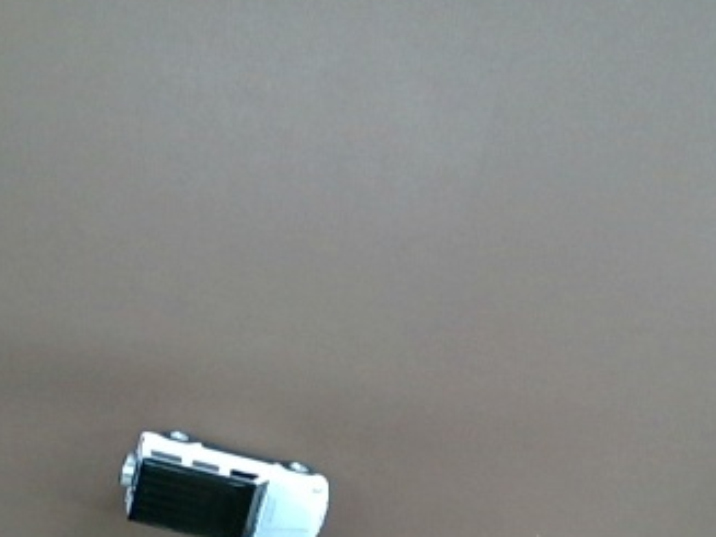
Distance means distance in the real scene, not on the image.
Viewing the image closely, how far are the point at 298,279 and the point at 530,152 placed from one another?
0.167 m

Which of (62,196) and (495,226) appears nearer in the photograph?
(62,196)

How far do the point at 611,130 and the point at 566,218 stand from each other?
0.061 metres

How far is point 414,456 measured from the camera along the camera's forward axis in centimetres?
56.2

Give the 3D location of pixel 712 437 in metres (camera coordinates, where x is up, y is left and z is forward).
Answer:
(-0.115, -0.238, 0.586)

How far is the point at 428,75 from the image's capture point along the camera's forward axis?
1.798 feet

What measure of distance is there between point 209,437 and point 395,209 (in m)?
0.190

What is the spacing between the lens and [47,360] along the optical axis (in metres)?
0.527

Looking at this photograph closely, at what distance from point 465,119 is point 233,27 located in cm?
15.4

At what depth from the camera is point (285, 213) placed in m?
0.541

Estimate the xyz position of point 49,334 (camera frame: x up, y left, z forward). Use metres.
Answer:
(-0.042, 0.198, 0.526)

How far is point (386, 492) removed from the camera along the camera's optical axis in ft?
1.839

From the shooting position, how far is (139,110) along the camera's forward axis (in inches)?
20.72

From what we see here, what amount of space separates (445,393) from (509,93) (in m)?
0.194

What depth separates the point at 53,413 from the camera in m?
0.529

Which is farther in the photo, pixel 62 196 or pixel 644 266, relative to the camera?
pixel 644 266

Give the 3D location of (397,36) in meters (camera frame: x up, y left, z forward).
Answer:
(0.141, -0.023, 0.544)

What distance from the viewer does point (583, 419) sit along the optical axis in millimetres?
574

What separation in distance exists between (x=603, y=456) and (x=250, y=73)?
0.340m

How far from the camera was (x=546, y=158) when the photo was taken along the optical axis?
560mm

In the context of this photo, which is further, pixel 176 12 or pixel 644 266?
pixel 644 266
